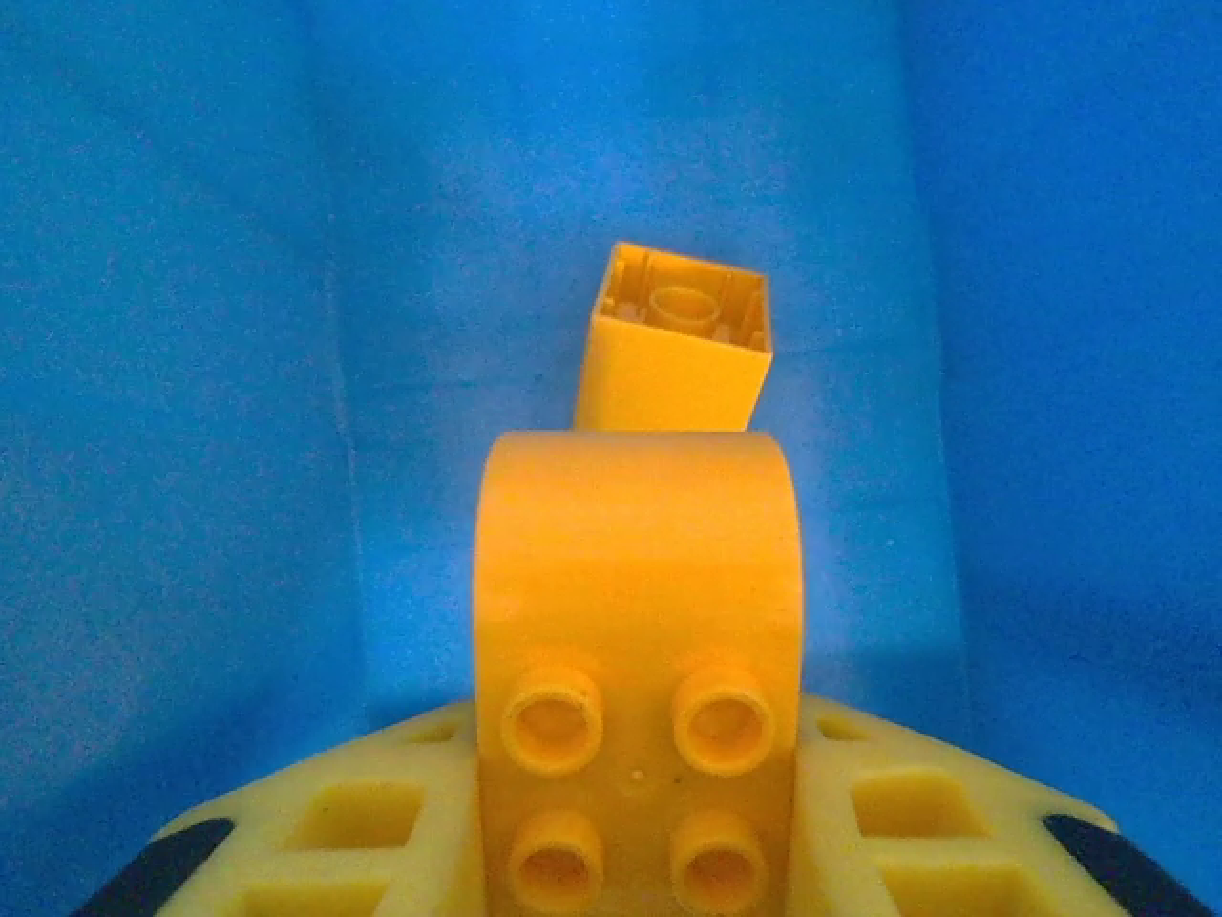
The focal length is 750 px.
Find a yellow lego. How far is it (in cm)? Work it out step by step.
Location: (680, 333)
Edge pixels: (588, 333), (771, 364)
Span in the image = √((771 − 588)² + (364 − 333)²) = 186 px
True span ≈ 3.2 cm
Depth = focal length × true span ÷ span in the image = 750 × 3.2 ÷ 186 = 12.9 cm
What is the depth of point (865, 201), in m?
0.16
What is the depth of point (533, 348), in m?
0.16
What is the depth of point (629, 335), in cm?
12.7
